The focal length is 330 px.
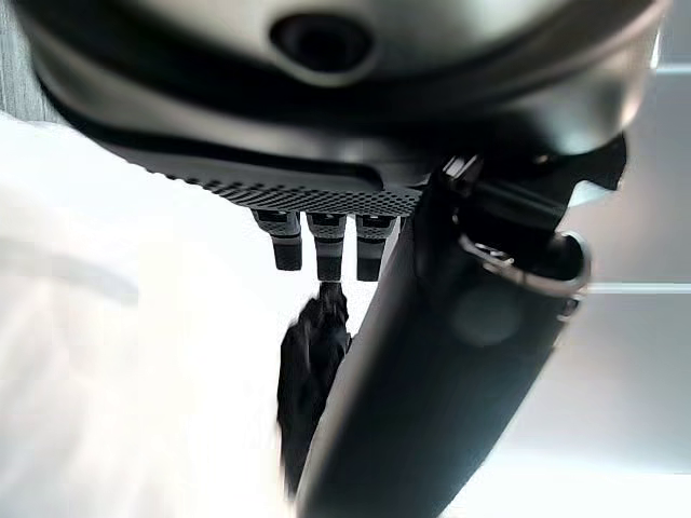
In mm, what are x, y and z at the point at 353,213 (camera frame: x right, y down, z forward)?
(-2, -17, 93)

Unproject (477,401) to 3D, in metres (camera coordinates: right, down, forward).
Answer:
(0.023, 0.025, 0.064)

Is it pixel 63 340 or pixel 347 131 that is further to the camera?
pixel 63 340

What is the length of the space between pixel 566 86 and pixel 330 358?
12.1 centimetres

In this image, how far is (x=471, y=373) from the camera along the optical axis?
2.40 inches

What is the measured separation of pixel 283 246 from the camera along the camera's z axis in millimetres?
169

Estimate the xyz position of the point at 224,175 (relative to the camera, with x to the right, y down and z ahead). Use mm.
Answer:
(-28, -19, 66)

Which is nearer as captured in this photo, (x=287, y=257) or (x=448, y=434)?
(x=448, y=434)

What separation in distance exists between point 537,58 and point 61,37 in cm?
6.0

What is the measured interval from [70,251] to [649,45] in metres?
0.279

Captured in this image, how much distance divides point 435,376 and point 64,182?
273mm

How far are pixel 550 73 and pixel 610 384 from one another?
43.38 inches

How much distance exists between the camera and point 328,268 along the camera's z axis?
18.7 centimetres

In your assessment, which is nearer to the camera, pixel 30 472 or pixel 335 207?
pixel 335 207

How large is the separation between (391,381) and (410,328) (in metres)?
0.012

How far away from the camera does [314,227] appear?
0.520ft

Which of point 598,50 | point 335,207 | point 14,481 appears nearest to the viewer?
point 598,50

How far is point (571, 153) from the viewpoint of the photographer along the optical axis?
0.053 meters

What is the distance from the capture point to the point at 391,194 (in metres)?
0.075

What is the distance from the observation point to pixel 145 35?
40 millimetres

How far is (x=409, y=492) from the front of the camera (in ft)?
0.247

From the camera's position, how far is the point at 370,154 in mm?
54

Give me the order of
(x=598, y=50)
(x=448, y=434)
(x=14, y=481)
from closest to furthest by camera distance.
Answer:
(x=598, y=50) < (x=448, y=434) < (x=14, y=481)
